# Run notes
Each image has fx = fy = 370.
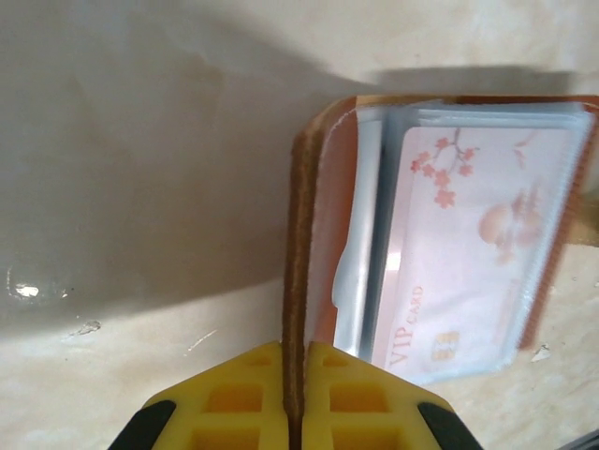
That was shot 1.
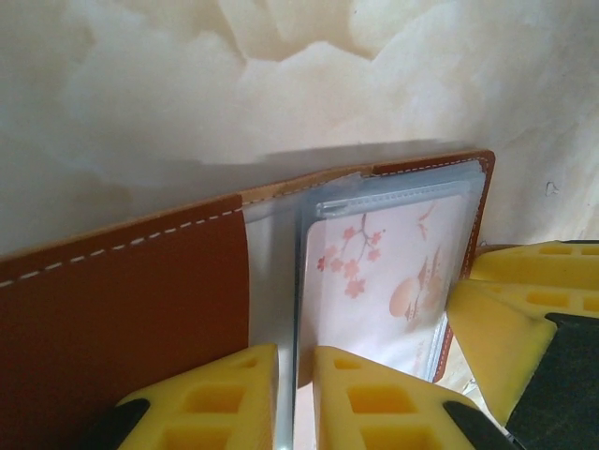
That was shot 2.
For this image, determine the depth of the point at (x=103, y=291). about 64 mm
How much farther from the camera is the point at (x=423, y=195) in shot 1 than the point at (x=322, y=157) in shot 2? 25 mm
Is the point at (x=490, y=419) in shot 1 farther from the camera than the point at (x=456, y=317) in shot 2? yes
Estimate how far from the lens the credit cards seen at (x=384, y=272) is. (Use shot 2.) about 102 mm
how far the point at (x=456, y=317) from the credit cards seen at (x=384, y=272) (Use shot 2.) about 42 mm
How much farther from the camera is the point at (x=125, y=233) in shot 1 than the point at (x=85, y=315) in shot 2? 31 mm
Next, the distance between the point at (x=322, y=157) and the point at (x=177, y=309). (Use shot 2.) about 49 mm
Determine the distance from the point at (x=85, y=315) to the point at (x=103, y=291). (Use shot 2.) about 5 mm
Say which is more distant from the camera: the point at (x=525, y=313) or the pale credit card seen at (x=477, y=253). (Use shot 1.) the point at (x=525, y=313)
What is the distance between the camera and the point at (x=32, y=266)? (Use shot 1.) about 89 mm
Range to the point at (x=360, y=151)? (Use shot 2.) about 98 mm
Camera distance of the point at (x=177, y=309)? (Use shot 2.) about 74 mm
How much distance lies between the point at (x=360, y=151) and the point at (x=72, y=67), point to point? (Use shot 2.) about 67 mm
